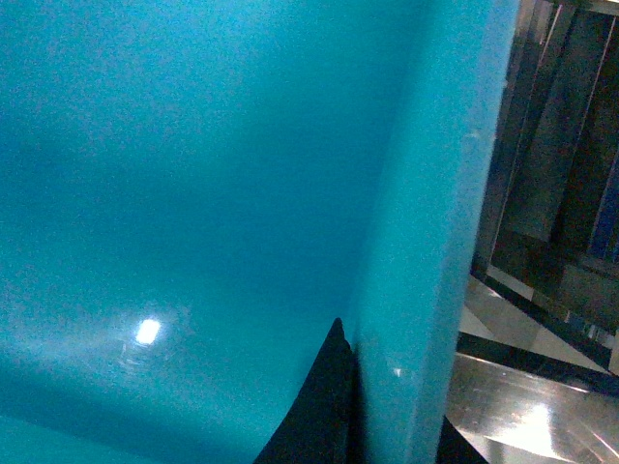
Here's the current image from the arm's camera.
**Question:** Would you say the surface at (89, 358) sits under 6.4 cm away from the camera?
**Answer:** No

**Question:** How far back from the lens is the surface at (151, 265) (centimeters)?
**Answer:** 15.3 cm

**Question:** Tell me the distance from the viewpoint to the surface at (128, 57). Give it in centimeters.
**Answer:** 15.7 cm

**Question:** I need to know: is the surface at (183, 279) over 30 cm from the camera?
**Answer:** No

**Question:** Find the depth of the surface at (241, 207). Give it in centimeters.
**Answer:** 15.1 cm

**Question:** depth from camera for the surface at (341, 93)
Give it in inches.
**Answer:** 5.8 in

